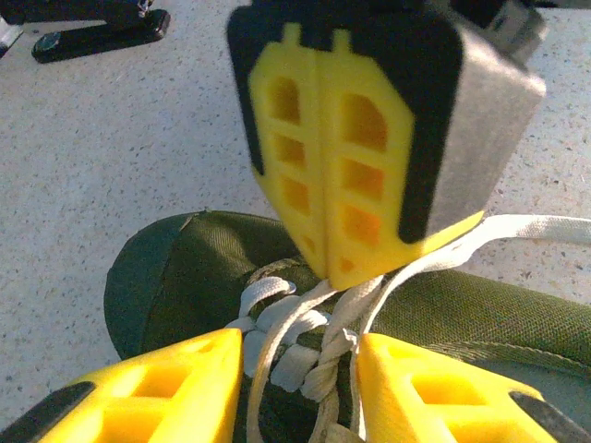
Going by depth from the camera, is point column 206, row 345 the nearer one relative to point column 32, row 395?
Yes

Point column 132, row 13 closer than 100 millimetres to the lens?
No

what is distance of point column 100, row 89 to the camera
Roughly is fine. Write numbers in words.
Three hundred twenty-three millimetres

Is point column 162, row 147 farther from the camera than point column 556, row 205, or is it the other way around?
Point column 162, row 147

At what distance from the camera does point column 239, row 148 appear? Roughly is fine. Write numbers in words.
Two hundred fifty millimetres

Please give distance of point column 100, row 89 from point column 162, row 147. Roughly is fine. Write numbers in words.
One hundred thirteen millimetres

